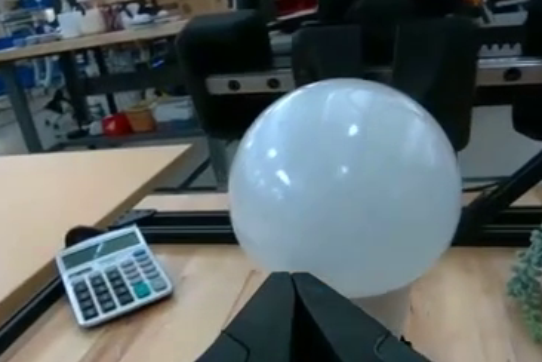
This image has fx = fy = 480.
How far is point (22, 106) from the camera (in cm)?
290.9
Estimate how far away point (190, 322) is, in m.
0.54
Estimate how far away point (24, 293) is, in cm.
67.7
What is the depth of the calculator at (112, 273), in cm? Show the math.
Actual size ≈ 11.9 cm
Edges: (67, 292), (155, 257)
Size in the image = √((155 − 67)² + (292 − 257)²) = 95 px
Distance = focal length × actual size ÷ size in the image = 480 × 11.9 ÷ 95 = 60.1 cm
